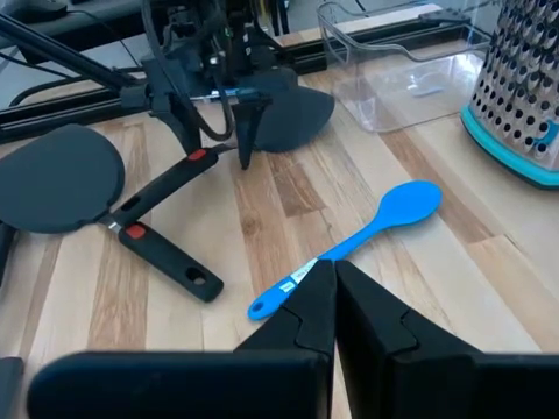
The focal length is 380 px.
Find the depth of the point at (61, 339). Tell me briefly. Estimated at 30.2 centimeters.
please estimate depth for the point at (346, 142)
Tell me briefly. Roughly 43.4 centimeters from the viewpoint.
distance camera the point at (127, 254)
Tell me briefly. Looks like 35.8 centimeters.
